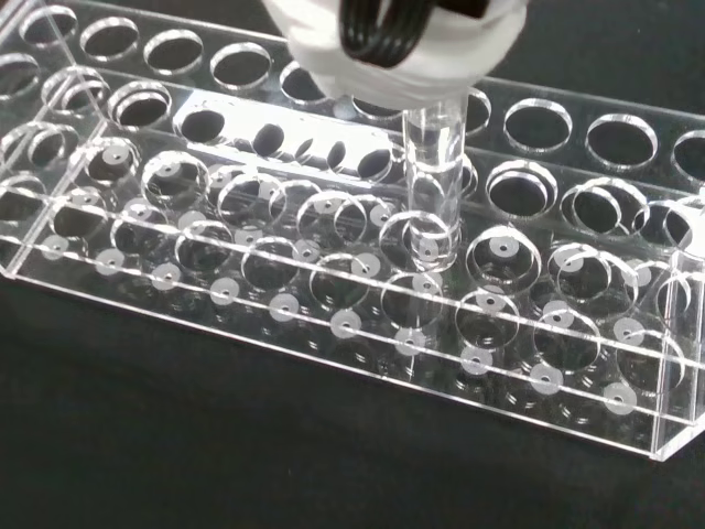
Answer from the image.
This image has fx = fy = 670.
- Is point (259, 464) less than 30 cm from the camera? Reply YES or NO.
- YES
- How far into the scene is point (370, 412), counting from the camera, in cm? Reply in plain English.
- In camera coordinates, point (370, 412) has a depth of 22.7 cm.
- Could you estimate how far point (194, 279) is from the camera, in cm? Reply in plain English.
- From where the picture was taken, point (194, 279) is about 24.6 cm away.
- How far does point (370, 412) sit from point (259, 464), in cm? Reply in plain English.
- Point (259, 464) and point (370, 412) are 4.0 cm apart.
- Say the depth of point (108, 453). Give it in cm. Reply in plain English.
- Point (108, 453) has a depth from the camera of 22.3 cm.
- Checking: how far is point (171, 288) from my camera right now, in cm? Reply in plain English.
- Seen from the camera, point (171, 288) lies at a depth of 25.1 cm.
